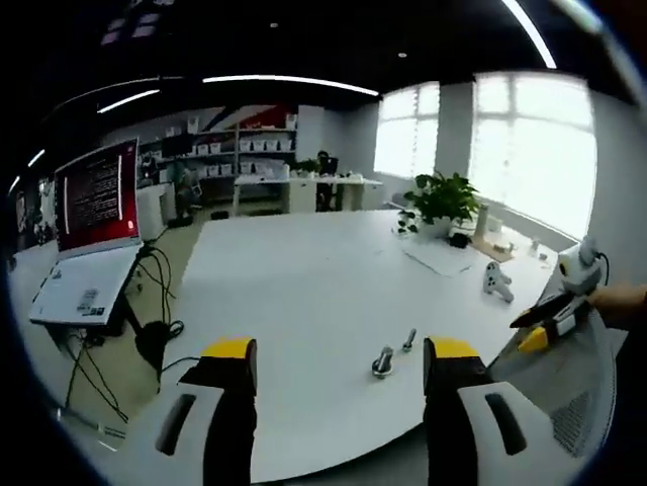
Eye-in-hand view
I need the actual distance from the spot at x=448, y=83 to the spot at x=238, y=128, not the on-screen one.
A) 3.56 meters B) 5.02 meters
B)
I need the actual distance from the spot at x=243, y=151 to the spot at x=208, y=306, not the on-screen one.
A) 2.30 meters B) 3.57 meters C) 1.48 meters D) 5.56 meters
D)
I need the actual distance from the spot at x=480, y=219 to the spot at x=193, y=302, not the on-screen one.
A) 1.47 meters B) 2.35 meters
A)
